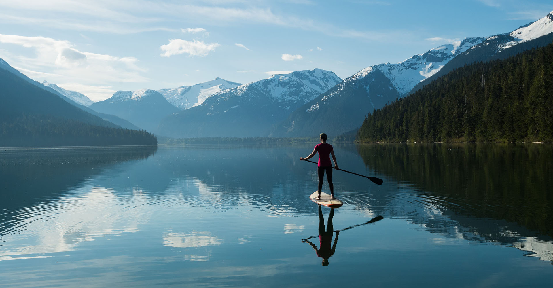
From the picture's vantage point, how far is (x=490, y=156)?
5922 centimetres

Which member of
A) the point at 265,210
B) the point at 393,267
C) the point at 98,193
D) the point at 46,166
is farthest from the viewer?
the point at 46,166

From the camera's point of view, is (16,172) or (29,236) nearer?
(29,236)

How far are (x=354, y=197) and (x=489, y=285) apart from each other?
15392 millimetres

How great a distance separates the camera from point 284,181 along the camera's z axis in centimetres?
3631

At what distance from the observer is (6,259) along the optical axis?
42.1 ft

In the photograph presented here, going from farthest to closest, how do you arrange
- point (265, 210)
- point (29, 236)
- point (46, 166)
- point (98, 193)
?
1. point (46, 166)
2. point (98, 193)
3. point (265, 210)
4. point (29, 236)

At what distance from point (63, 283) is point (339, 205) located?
13.8 meters

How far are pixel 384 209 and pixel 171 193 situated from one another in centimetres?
1660

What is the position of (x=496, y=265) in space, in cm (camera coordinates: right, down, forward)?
(625, 344, 1094)

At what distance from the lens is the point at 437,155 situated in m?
66.6

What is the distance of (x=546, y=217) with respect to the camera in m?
16.9

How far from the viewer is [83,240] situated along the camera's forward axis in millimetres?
15555

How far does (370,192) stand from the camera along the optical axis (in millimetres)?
27266

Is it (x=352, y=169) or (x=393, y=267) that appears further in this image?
(x=352, y=169)

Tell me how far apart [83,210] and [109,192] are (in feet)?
28.0

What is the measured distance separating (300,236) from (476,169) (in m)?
31.9

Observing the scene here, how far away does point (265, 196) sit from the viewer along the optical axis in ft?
86.7

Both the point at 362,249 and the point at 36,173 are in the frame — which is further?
the point at 36,173

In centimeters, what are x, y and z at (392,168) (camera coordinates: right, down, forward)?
(1381, 298, 4606)

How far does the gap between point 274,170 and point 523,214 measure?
3593 centimetres

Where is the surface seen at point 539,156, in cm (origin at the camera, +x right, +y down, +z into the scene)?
(3610, 172, 5303)

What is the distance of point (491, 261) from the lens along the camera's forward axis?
11336 mm
